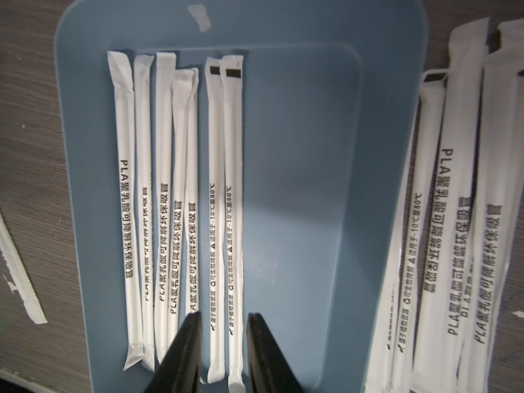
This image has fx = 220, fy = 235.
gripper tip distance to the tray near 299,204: 0.087 metres
